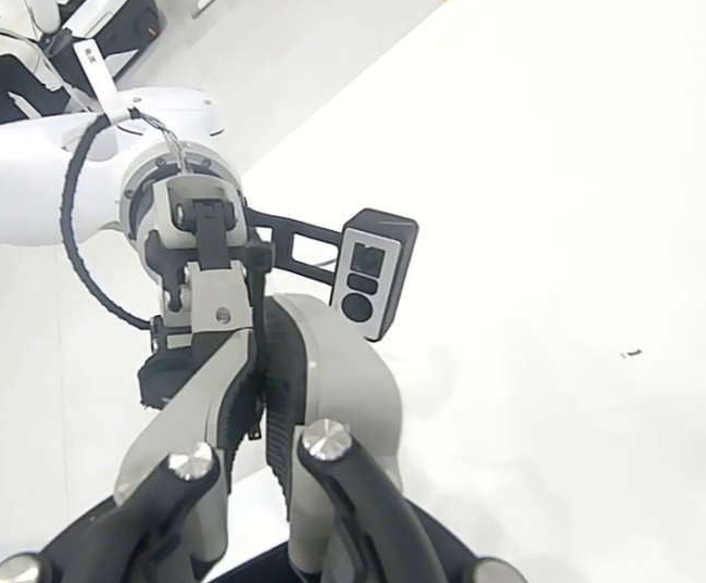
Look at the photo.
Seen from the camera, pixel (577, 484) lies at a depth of 14.5 inches.
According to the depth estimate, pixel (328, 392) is 3.9 inches from the camera.
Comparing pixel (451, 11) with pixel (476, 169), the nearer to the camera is pixel (476, 169).
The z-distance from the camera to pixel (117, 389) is 59.7 inches.
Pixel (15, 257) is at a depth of 88.7 inches.
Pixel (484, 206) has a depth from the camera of 20.0 inches.
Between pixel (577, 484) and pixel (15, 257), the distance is 106.7 inches.
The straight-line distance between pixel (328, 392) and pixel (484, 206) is 17.2 inches.
